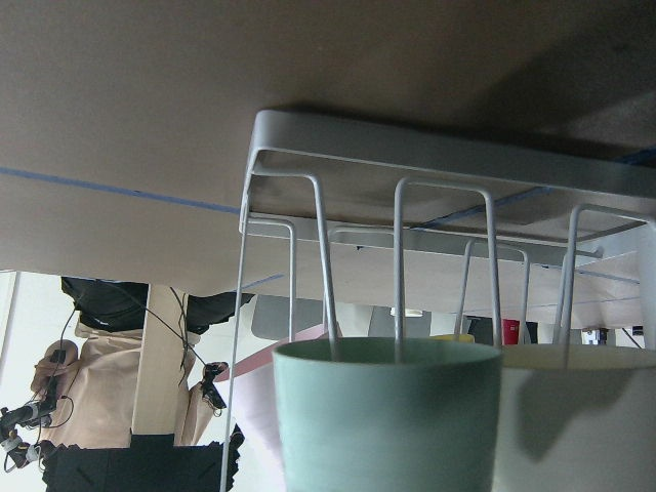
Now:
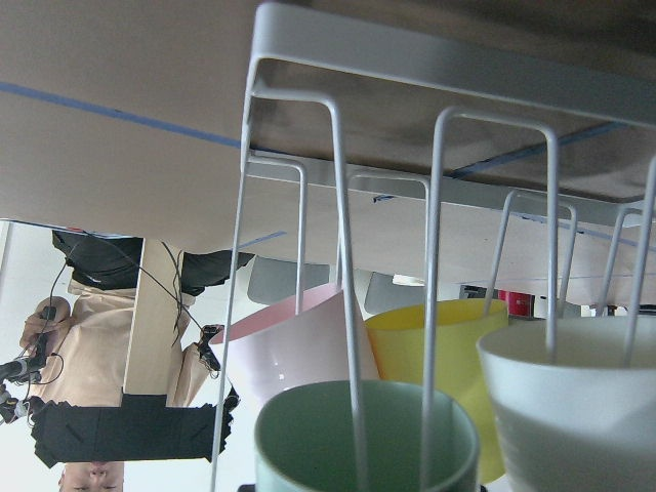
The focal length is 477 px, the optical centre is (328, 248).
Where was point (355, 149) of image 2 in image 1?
[335, 209]
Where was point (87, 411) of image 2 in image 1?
[97, 453]
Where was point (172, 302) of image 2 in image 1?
[178, 342]
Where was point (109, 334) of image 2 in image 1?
[116, 376]
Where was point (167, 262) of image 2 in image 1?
[173, 303]
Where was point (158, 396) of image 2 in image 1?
[166, 435]
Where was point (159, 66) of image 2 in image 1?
[173, 160]
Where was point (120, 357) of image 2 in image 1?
[127, 398]
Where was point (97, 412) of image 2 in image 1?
[107, 454]
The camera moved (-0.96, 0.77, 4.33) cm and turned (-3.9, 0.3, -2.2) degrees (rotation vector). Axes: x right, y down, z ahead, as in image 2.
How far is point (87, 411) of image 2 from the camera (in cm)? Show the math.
Match in image 1: (97, 453)
Lens distortion: small
Corrected for the turn = (97, 453) rotated by (3.9, -0.3, 2.2) degrees = (93, 407)
Parallax in x = 93 - 87 = 6 px, too small to triangulate
Estimated depth ≈ 110.9 cm
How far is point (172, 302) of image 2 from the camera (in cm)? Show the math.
Match in image 1: (178, 342)
Lens distortion: small
Corrected for the turn = (178, 342) rotated by (3.9, -0.3, 2.2) degrees = (174, 303)
Parallax in x = 174 - 172 = 2 px, too small to triangulate
Estimated depth ≈ 123.2 cm
